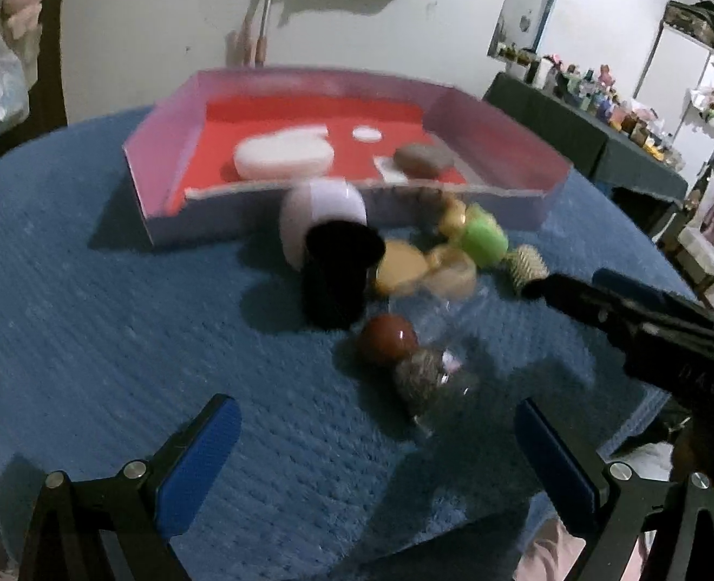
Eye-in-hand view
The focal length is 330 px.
What's the additional depth of the spot at (x=213, y=76) compared with the spot at (x=524, y=314) (centimeters)? Format: JSON
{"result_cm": 8.9}
What's the additional depth of the spot at (x=504, y=259) compared with the spot at (x=612, y=299) (centimeters)? Format: JSON
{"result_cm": 10.4}
What's the additional depth of the spot at (x=637, y=179) compared with the spot at (x=427, y=167) (centimeters)? Format: JSON
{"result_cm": 73.9}
Estimate the distance from the camera to the spot at (x=503, y=104). Use centimeters. Format: JSON
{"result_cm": 123.5}
Now find how far the spot at (x=503, y=104) is from the spot at (x=612, y=299). Use centimeters. Format: JSON
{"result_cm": 151.0}
